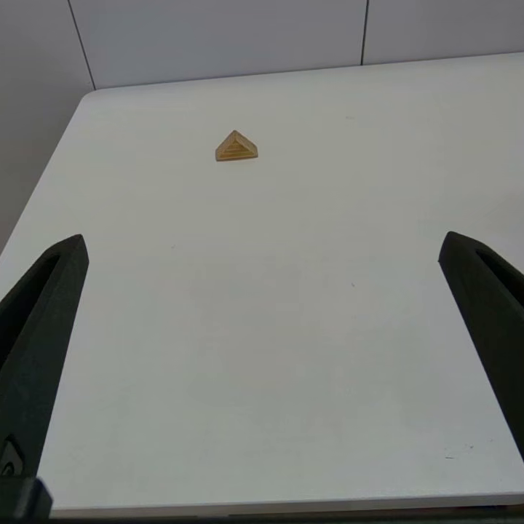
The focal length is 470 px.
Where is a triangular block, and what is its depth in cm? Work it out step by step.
Position in the image: (236, 148)
Opposite edges: (217, 146), (253, 144)
Size in pixels = sqrt((253 - 217)**2 + (146 - 144)**2) = 36 px
Actual size ~ 4.0 cm
Distance = focal length * actual size / size in pixels = 470 * 4.0 / 36 = 52.2 cm
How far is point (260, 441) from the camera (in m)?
0.296
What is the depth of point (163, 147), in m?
0.564
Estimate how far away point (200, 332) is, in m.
0.362
